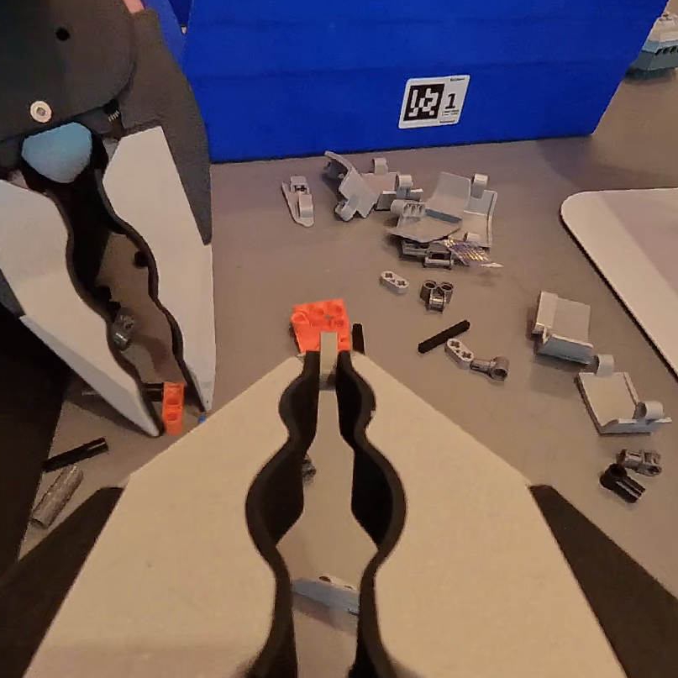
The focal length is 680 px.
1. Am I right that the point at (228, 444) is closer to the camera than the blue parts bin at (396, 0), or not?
yes
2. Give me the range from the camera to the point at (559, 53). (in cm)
From the lens, the point at (559, 53) is about 42.6 cm away.
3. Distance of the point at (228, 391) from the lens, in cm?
The camera sees the point at (228, 391) at a depth of 28.1 cm.
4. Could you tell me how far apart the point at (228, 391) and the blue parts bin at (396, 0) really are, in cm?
A string stretched from the point at (228, 391) to the blue parts bin at (396, 0) would measure 22.3 cm.
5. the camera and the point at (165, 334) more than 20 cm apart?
yes
